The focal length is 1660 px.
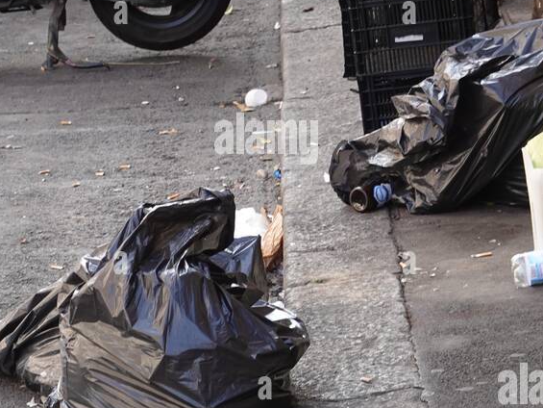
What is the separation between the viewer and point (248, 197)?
20.4 feet

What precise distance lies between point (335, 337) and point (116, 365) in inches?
32.2

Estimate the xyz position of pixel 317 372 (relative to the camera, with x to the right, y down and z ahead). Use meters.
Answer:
(0.12, 0.44, 4.35)

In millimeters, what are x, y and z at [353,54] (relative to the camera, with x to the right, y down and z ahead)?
(302, -553, 6135)

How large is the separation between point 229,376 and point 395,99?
189cm

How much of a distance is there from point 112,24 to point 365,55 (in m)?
2.31

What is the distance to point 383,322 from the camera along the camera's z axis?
4.61 meters

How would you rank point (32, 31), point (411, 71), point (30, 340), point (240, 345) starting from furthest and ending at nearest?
1. point (32, 31)
2. point (411, 71)
3. point (30, 340)
4. point (240, 345)

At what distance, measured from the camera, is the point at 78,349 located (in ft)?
13.2

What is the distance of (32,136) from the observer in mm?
7189

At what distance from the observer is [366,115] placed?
617 centimetres

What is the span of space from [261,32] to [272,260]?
11.7 ft

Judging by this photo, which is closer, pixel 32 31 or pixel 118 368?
pixel 118 368

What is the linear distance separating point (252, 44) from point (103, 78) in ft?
2.95

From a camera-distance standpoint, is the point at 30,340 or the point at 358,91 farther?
the point at 358,91

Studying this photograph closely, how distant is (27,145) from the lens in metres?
7.05

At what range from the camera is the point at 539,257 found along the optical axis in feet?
15.5

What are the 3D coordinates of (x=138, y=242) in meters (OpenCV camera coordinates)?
(-0.32, 0.09, 4.04)

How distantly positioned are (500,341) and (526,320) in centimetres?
16

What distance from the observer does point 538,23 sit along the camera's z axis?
216 inches

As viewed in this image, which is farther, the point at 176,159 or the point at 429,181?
the point at 176,159

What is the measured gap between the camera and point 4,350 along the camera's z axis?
4698 millimetres

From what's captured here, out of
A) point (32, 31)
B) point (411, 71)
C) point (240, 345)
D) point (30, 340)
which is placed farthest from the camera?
point (32, 31)
